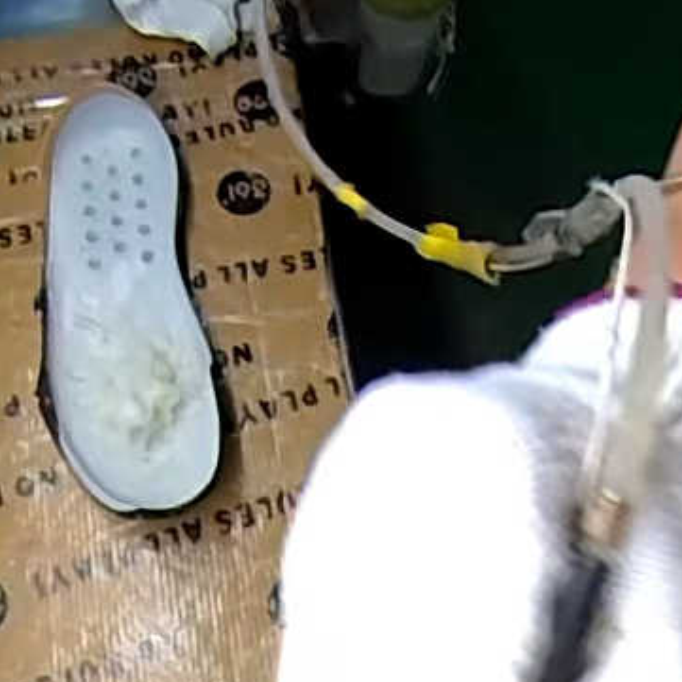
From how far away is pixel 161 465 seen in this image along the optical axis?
0.586 m

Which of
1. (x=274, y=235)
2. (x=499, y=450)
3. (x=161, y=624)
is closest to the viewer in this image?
(x=499, y=450)

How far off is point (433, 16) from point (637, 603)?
2.105 feet

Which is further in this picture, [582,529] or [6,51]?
[6,51]

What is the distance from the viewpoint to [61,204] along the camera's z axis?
0.637m

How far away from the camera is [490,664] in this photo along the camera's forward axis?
183 millimetres

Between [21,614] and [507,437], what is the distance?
0.449 metres

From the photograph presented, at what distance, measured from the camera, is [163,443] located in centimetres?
59.0

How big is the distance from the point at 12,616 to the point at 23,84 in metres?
0.331

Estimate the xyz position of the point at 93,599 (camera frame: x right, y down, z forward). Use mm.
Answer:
(-132, 137, 578)

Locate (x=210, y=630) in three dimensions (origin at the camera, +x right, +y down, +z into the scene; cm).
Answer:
(-6.9, 15.2, 57.8)

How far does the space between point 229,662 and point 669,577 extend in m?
0.405

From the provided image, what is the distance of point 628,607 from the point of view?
8.04 inches

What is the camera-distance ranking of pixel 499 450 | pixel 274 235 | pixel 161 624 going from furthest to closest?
pixel 274 235, pixel 161 624, pixel 499 450

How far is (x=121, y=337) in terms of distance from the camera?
2.011ft

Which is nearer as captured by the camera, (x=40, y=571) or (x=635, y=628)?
(x=635, y=628)

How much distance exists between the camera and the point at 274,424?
0.620 meters

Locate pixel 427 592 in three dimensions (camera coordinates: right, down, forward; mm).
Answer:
(15, 44, 193)

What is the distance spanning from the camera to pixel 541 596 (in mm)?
186

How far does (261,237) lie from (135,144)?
0.314 feet

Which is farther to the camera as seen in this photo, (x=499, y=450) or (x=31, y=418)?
(x=31, y=418)

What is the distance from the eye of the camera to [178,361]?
0.605 m

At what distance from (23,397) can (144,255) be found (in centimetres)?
10.7
